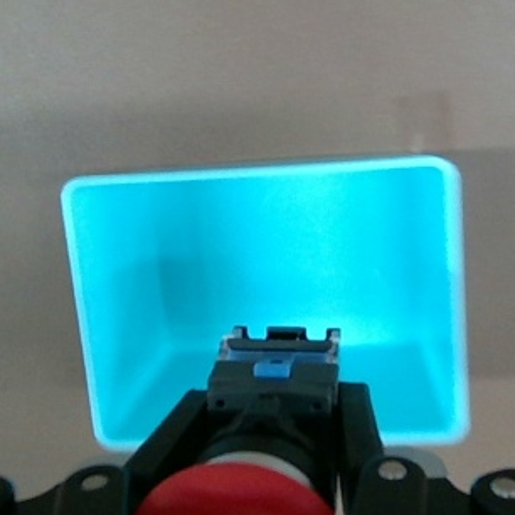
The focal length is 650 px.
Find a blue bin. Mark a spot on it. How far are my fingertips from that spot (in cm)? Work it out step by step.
Where the fingertips would meet: pixel (274, 422), depth ≈ 16.4 cm
Blue bin: pixel (349, 244), depth ≈ 30.8 cm
Forward = object depth − fingertip depth = 30.8 − 16.4 = 14.4 cm
Right of the fingertips ≈ 2.6 cm
Down from the fingertips ≈ -3.0 cm
Total distance = √(forward² + right² + down²) = √(14.4² + 2.6² + (-3.0)²) = 14.9 cm
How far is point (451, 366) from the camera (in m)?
0.248
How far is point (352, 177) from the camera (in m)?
0.302
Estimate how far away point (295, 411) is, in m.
0.136
